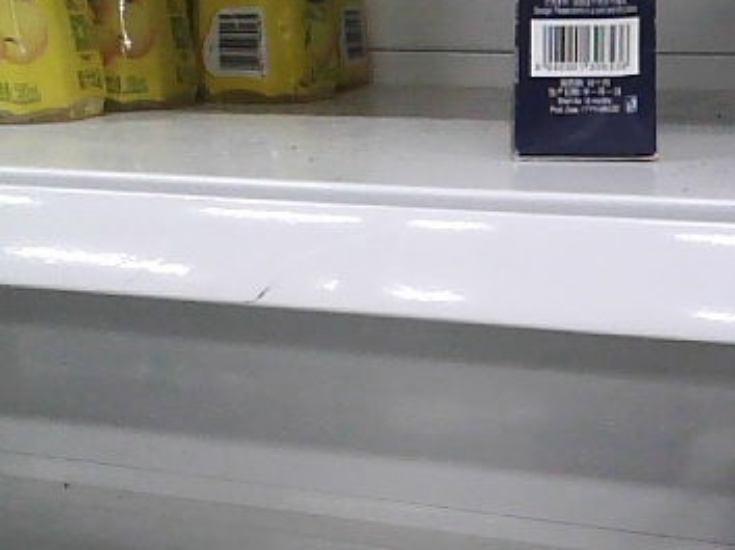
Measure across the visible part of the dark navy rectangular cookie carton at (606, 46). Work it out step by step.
Real span ≈ 3.9 cm
Edge pixels: (518, 46), (655, 46)
Apparent span = 655 − 518 = 137 px
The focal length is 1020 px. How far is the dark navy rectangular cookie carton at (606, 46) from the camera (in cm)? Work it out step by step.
Distance from the camera = focal length × real span ÷ apparent span = 1020 × 3.9 ÷ 137 = 29.0 cm
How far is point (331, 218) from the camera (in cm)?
26.3
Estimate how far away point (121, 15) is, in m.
0.43
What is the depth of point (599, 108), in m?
0.30
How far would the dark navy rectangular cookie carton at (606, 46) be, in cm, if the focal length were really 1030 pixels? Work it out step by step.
Distance from the camera = focal length × real span ÷ apparent span = 1030 × 3.9 ÷ 137 = 29.3 cm
